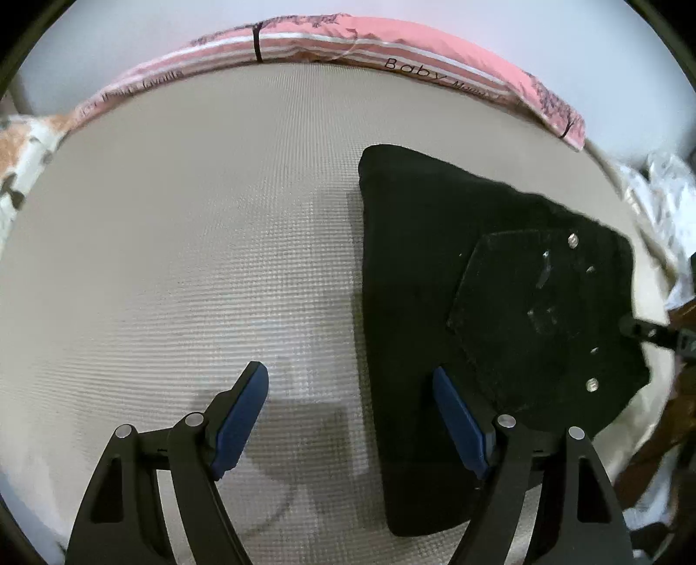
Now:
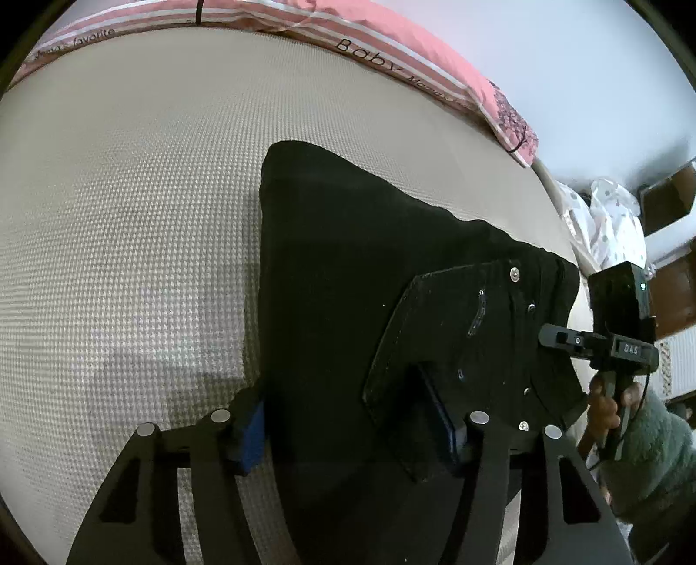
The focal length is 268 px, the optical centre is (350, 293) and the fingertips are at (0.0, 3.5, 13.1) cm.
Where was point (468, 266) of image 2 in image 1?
[529, 231]
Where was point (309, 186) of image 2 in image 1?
[397, 176]
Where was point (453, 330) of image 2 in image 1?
[523, 283]
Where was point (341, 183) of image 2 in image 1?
[419, 170]
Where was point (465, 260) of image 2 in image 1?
[526, 226]
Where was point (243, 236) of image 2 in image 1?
[350, 222]
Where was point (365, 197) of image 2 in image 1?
[436, 179]
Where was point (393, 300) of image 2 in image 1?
[467, 252]
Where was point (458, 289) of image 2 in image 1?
[523, 249]
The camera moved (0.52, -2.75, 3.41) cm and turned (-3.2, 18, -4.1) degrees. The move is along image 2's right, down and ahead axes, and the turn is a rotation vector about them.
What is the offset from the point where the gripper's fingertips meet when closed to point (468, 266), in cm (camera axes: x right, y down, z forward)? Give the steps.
Same point in image 1: (529, 231)
Lens distortion: too large to triangulate
Depth by eye ≈ 13.5 cm
Right of the camera ≈ 6.4 cm
Down from the camera ≈ -1.5 cm
Offset = (right, down, depth) - fingertips = (6.4, -1.5, 13.5) - (0.0, 3.5, 13.1) = (6.4, -5.0, 0.4) cm
Would closing now pinch that exact spot? no
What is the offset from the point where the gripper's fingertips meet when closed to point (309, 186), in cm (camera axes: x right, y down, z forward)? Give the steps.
Same point in image 1: (397, 176)
Lens distortion: too large to triangulate
Depth by eye ≈ 11.3 cm
Right of the camera ≈ -1.8 cm
Down from the camera ≈ -4.8 cm
Offset = (right, down, depth) - fingertips = (-1.8, -4.8, 11.3) - (0.0, 3.5, 13.1) = (-1.8, -8.3, -1.8) cm
Would closing now pinch that exact spot? no
